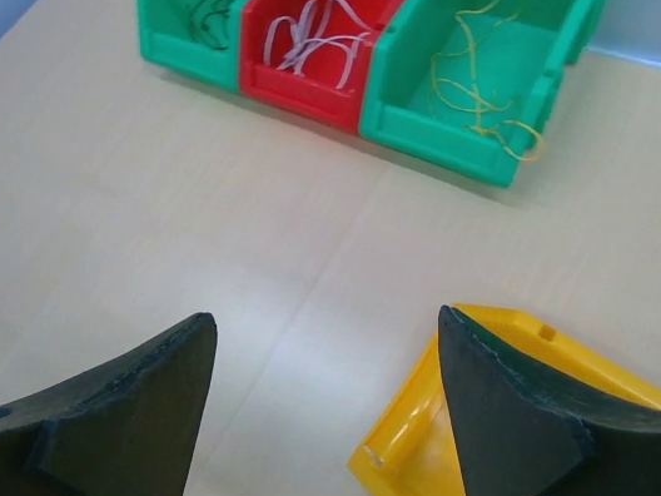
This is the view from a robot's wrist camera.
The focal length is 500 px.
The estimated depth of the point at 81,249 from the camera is 431 mm.
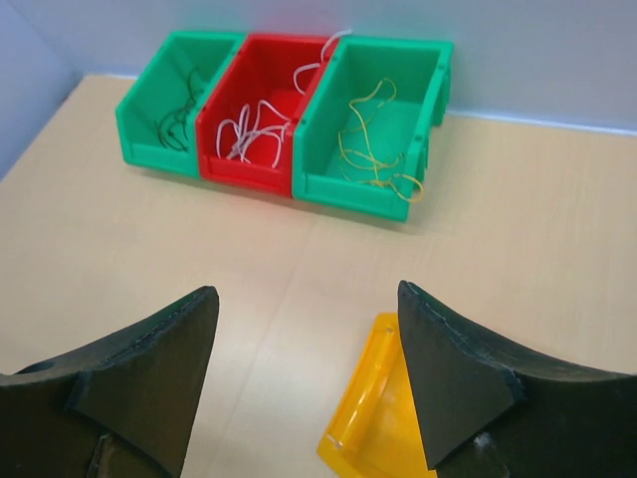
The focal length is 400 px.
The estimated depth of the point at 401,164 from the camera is 422 mm.
